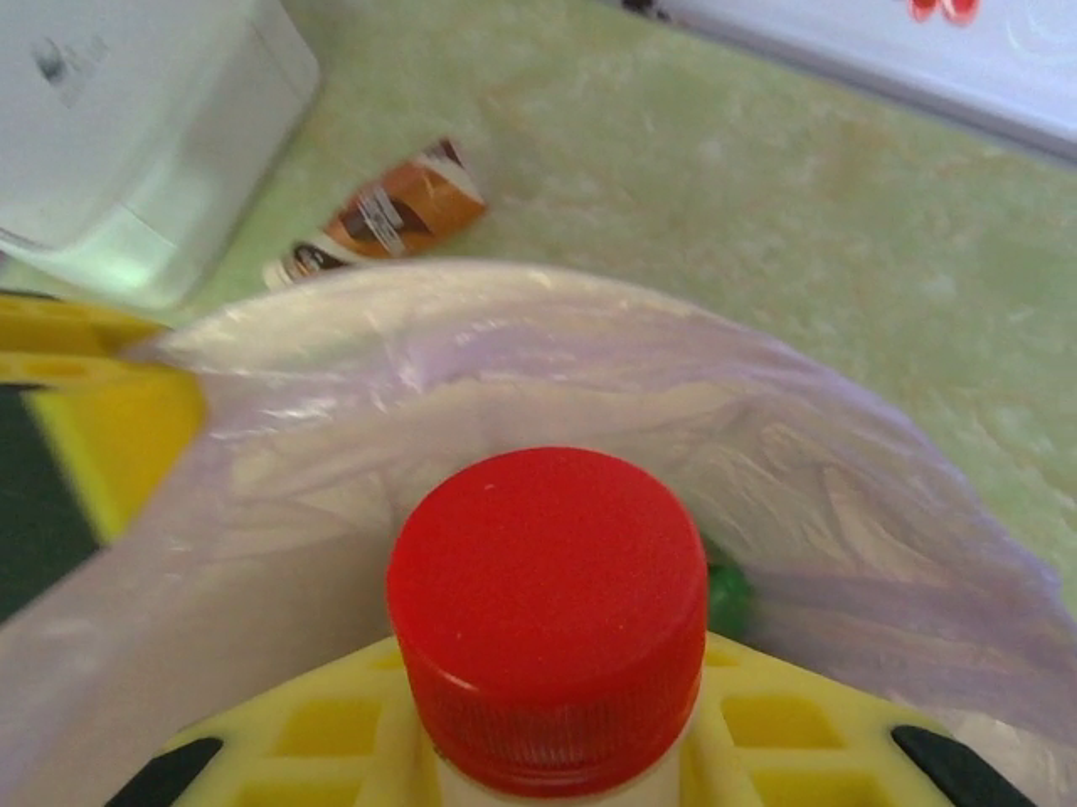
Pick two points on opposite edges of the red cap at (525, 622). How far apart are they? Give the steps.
Physical span ≈ 2.8 cm
Edge pixels: (392, 622), (705, 622)
Apparent span = 705 − 392 = 313 px
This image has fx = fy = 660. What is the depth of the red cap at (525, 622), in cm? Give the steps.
Depth = focal length × physical span ÷ apparent span = 660 × 2.8 ÷ 313 = 5.9 cm
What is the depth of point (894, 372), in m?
0.424
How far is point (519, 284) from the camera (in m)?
0.142
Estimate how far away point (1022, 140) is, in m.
0.452
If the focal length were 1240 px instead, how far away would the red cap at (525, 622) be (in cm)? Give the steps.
Depth = focal length × physical span ÷ apparent span = 1240 × 2.8 ÷ 313 = 11.1 cm
